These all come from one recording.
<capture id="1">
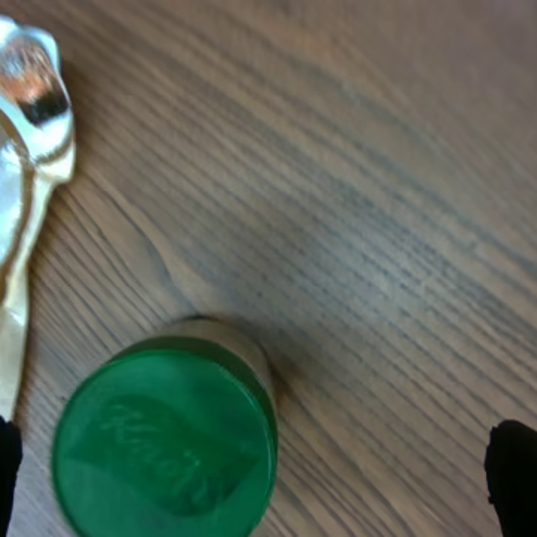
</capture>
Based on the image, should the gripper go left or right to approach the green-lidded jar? Left
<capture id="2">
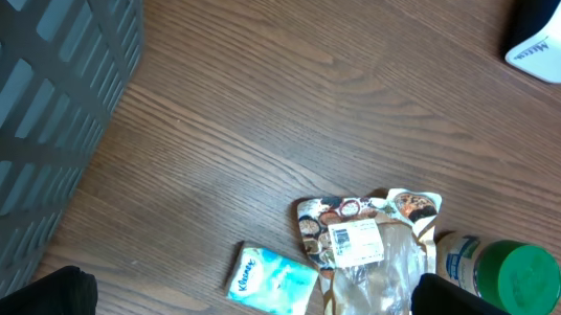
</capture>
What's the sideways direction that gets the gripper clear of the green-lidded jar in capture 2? Left
